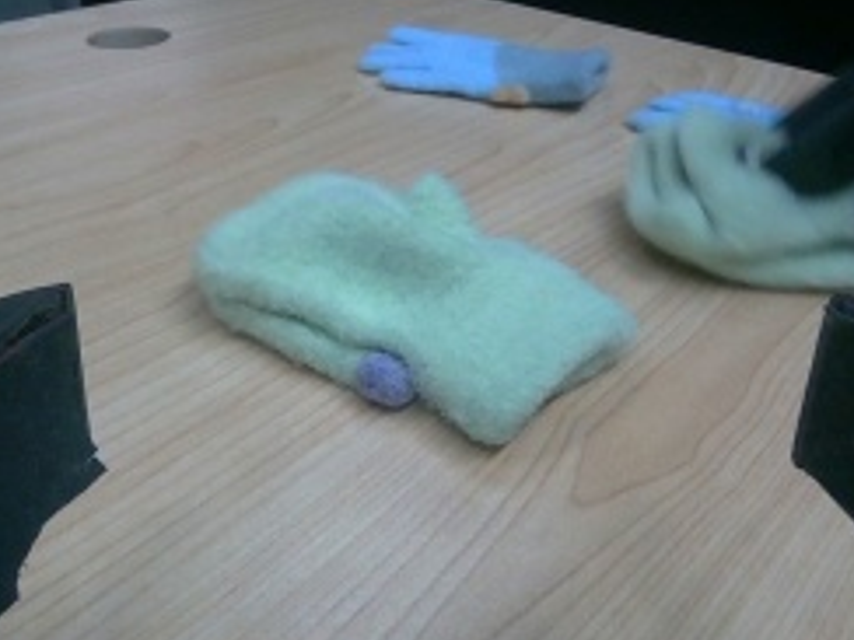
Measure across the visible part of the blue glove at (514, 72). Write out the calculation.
True size ~ 12.7 cm
Edges: (367, 54), (603, 83)
Apparent size = sqrt((603 - 367)**2 + (83 - 54)**2) = 238 px
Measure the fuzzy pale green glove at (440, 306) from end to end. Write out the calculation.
True size ~ 10.6 cm
Edges: (246, 207), (583, 380)
Apparent size = sqrt((583 - 246)**2 + (380 - 207)**2) = 379 px
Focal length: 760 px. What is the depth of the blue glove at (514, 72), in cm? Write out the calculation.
Distance = focal length * true size / apparent size = 760 * 12.7 / 238 = 40.6 cm
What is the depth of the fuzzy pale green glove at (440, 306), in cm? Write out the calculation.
Distance = focal length * true size / apparent size = 760 * 10.6 / 379 = 21.3 cm
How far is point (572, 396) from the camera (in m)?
0.197
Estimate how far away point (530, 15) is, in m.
0.529
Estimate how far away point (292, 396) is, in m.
0.195
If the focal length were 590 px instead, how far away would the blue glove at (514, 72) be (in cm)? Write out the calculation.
Distance = focal length * true size / apparent size = 590 * 12.7 / 238 = 31.5 cm
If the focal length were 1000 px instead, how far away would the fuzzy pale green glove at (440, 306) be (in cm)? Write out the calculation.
Distance = focal length * true size / apparent size = 1000 * 10.6 / 379 = 28.0 cm
